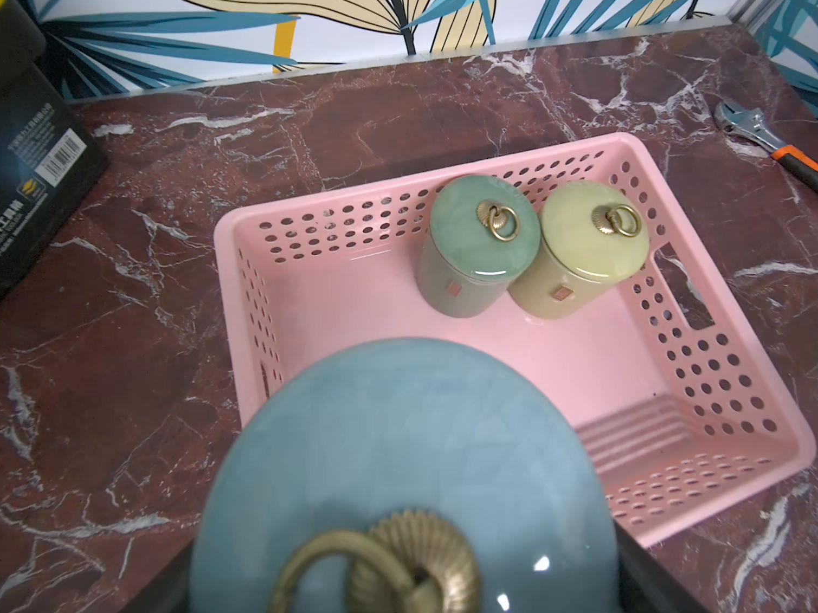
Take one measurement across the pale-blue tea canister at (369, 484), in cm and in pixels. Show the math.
Physical size ~ 7.3 cm
Edge pixels: (213, 484), (600, 484)
Size in pixels = 600 - 213 = 387 px
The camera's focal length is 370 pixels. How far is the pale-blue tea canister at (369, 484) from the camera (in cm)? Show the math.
Depth = focal length * physical size / size in pixels = 370 * 7.3 / 387 = 7.0 cm
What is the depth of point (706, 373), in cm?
28.6
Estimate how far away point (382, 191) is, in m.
0.265
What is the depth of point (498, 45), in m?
0.475
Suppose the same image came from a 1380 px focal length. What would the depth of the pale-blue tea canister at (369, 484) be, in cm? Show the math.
Depth = focal length * physical size / size in pixels = 1380 * 7.3 / 387 = 26.0 cm
